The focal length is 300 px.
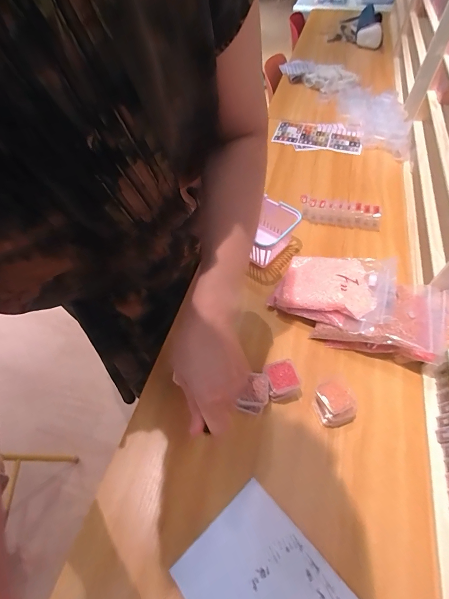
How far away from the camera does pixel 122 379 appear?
68.2 centimetres

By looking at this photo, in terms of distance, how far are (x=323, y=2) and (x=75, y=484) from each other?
283.2 centimetres

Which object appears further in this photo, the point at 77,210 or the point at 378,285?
the point at 378,285

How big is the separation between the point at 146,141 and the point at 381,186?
28.92 inches

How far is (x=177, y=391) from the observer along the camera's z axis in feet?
1.599

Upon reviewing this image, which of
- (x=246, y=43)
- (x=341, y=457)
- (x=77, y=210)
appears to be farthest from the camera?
(x=341, y=457)

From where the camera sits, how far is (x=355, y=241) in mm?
665

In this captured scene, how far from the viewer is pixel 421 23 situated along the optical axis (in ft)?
3.193

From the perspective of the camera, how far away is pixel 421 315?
47.1 cm

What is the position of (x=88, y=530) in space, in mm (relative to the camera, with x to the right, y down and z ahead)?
(-177, 301, 391)

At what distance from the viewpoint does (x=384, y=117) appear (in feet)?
2.883

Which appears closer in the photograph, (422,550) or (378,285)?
(422,550)

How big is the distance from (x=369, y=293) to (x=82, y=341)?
50.20 inches

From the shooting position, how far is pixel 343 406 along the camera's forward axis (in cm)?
42.4

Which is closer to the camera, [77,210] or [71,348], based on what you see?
[77,210]

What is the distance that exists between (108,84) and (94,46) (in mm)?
20

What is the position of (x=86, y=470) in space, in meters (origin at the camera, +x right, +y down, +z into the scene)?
(-0.496, 0.615, 1.078)

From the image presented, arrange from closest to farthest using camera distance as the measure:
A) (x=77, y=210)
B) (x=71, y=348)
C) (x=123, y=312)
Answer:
(x=77, y=210) < (x=123, y=312) < (x=71, y=348)

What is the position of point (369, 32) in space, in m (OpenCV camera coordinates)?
(0.635, -1.163, 1.309)

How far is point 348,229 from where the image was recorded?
27.22 inches

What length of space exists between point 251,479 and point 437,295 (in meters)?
0.419

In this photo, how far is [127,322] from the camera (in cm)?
52.5

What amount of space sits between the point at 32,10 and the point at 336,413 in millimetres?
476
